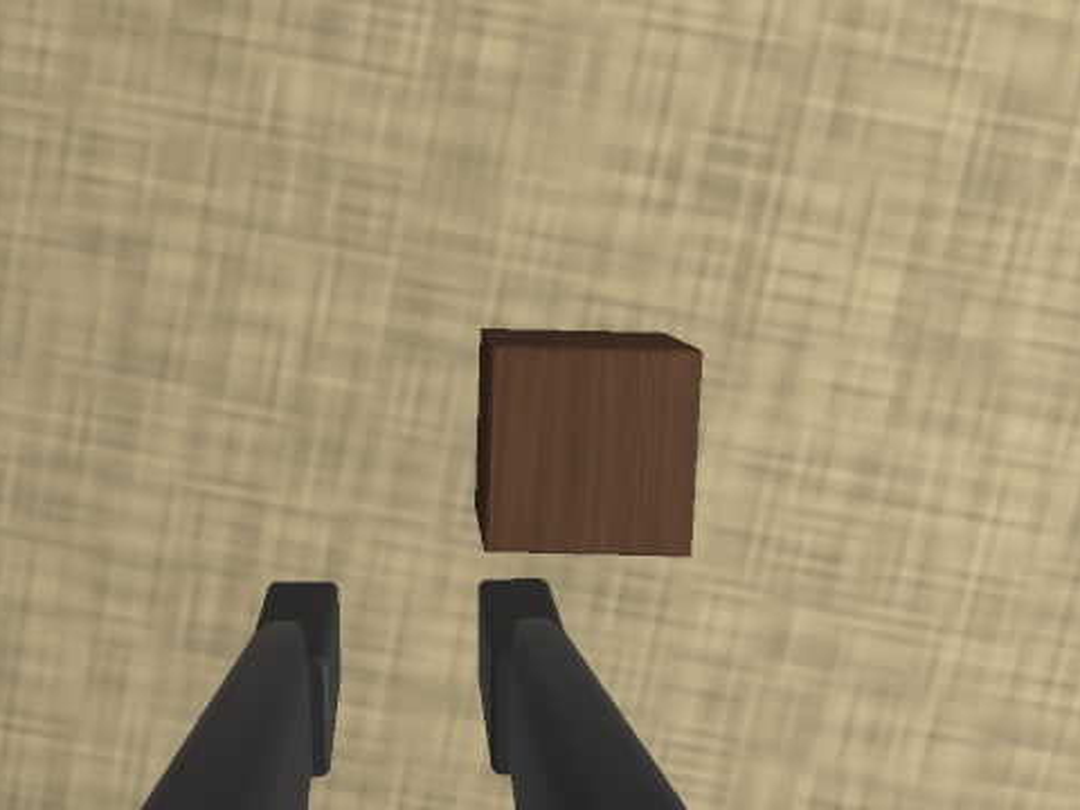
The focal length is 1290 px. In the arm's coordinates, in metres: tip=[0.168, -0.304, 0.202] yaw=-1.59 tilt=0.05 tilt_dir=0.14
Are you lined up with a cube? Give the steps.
Cube: at (586, 442)
Going straight down, the gripper lands at: (411, 405)
Error right in the picture ≈ 0.041 m
Error up in the picture ≈ -0.001 m
Picture right, in the arm's axes = (cos(yaw), sin(yaw)) = (cos(-1.59), sin(-1.59)) = (-0.019, -1.000)
Picture up, in the arm's axes = (-sin(yaw), cos(yaw)) = (1.000, -0.019)
Move = error right × picture right + error up × picture up = 0.041 × (-0.019, -1.000) + (-0.001) × (1.000, -0.019) = (-0.002, -0.041) m
Target = tip + move = (0.168, -0.304) + (-0.002, -0.041) = (0.166, -0.345) m
Distance to move = √((-0.002)² + (-0.041)²) = 0.041 m
Lined up (within 0.02 m)? 0.041 ≥ 0.02, so no
